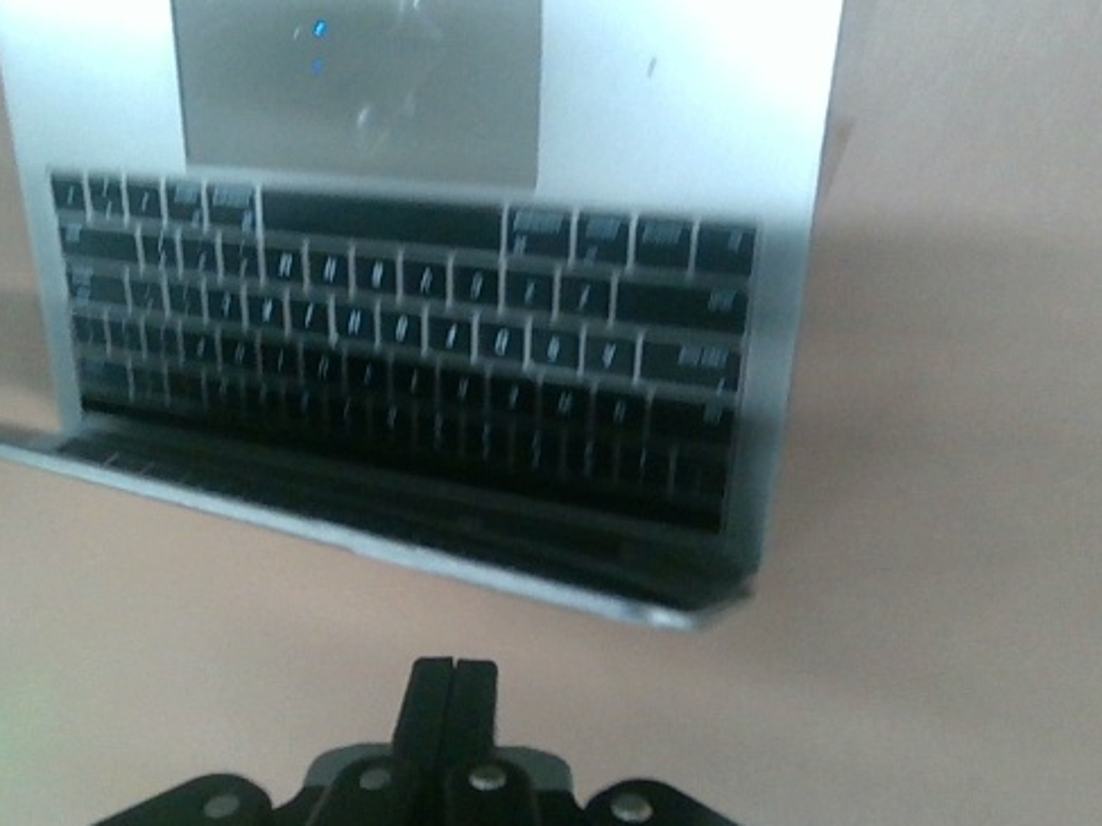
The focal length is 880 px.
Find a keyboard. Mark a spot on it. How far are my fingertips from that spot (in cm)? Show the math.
Where the fingertips would meet: at (459, 716), depth ≈ 16.4 cm
Keyboard: at (548, 354), depth ≈ 28.8 cm
Forward = object depth - fingertip depth = 28.8 - 16.4 = 12.4 cm
Right of the fingertips ≈ 2.1 cm
Down from the fingertips ≈ -7.4 cm
Straight-line distance = √(forward² + right² + down²) = √(12.4² + 2.1² + (-7.4)²) = 14.6 cm
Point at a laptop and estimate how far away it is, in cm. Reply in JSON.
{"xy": [424, 179], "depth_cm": 28.2}
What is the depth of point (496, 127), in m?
0.268
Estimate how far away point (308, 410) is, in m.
0.330
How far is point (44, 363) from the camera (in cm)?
37.8
